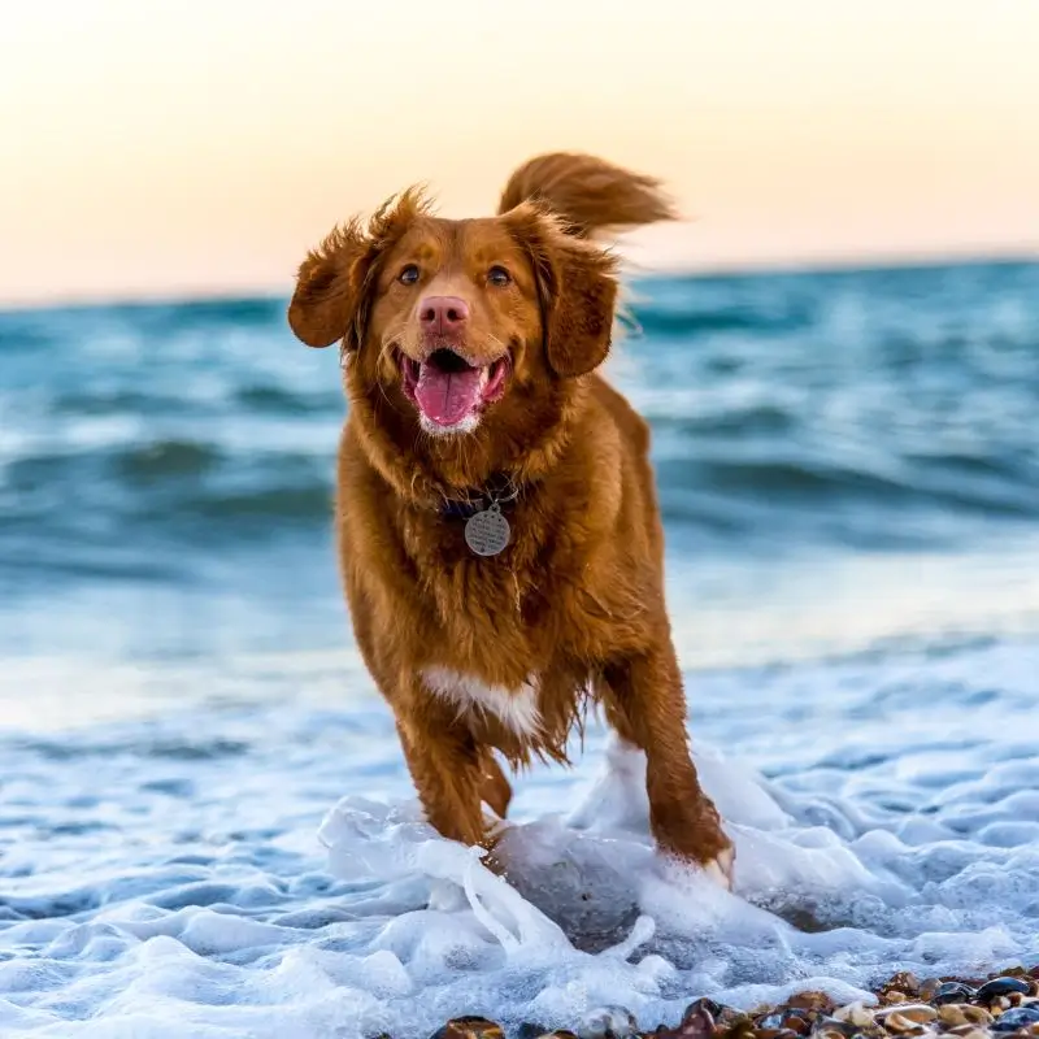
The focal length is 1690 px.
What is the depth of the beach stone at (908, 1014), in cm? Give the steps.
Endpoints: (880, 1011), (937, 1015)
Physical size ≈ 12.2 cm
Size in the image = √((937 - 880)² + (1015 - 1011)²) = 57 px
Depth = focal length · physical size / size in the image = 1690 · 12.2 / 57 = 361.7 cm
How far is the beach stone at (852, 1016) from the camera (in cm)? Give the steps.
Endpoints: (834, 1012), (876, 1025)
Physical size ≈ 9.1 cm
Size in the image = √((876 - 834)² + (1025 - 1012)²) = 44 px
Depth = focal length · physical size / size in the image = 1690 · 9.1 / 44 = 349.5 cm
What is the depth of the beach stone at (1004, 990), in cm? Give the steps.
Endpoints: (976, 994), (1029, 983)
Physical size ≈ 11.8 cm
Size in the image = √((1029 - 976)² + (994 - 983)²) = 54 px
Depth = focal length · physical size / size in the image = 1690 · 11.8 / 54 = 369.3 cm
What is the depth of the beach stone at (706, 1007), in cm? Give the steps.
Endpoints: (687, 1007), (727, 1009)
Physical size ≈ 8.7 cm
Size in the image = √((727 - 687)² + (1009 - 1007)²) = 40 px
Depth = focal length · physical size / size in the image = 1690 · 8.7 / 40 = 367.6 cm
